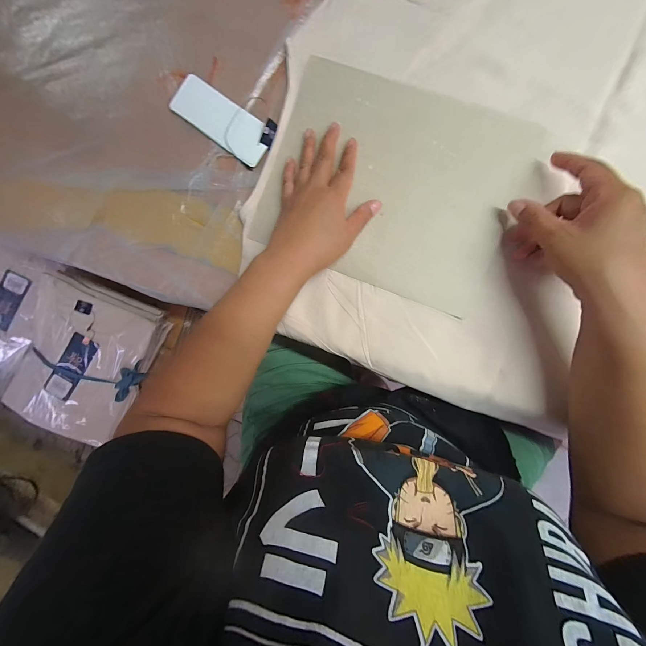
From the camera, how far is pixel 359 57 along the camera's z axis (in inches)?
11.16

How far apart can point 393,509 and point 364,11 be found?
452mm

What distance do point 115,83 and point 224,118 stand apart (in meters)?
0.14

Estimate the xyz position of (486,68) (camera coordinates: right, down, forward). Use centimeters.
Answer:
(16.3, -25.3, 27.2)

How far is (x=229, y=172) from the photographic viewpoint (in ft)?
1.00

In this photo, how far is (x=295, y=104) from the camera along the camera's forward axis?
0.29m

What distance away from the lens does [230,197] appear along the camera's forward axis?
0.31 metres

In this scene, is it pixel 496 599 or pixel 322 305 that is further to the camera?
pixel 322 305

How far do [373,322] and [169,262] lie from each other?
248 mm

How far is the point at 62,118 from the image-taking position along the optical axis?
324 mm

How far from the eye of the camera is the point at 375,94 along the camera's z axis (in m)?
0.29

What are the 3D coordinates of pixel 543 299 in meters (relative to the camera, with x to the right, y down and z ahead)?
(0.224, -0.024, 0.277)

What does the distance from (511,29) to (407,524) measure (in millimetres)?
445

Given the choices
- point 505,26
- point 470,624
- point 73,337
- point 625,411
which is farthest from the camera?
point 73,337

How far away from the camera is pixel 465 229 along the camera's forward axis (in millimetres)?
279

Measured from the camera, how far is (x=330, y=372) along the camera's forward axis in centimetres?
44.9

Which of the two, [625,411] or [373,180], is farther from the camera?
[373,180]

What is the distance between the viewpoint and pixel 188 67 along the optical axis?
0.31m

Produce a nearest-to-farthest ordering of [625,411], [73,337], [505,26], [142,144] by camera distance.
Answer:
[625,411] < [505,26] < [142,144] < [73,337]

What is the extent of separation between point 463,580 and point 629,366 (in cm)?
19.2

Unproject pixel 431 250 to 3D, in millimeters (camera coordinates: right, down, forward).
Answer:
(112, -76, 283)

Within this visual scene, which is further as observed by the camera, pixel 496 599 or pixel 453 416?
pixel 453 416

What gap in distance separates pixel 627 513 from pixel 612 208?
0.762 feet
